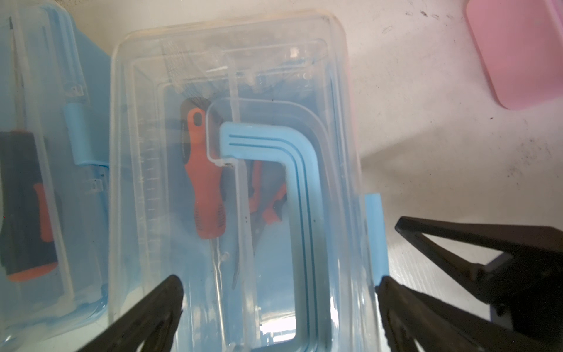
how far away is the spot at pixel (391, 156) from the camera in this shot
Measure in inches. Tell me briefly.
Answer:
About 9.1 inches from the camera.
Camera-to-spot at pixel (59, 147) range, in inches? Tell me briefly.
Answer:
Roughly 5.9 inches.
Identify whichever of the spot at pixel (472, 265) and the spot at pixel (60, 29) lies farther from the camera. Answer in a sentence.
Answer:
The farther one is the spot at pixel (60, 29).
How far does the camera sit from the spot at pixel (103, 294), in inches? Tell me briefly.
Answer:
About 6.0 inches from the camera.
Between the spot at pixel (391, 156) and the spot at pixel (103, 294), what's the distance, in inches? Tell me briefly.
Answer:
11.8 inches
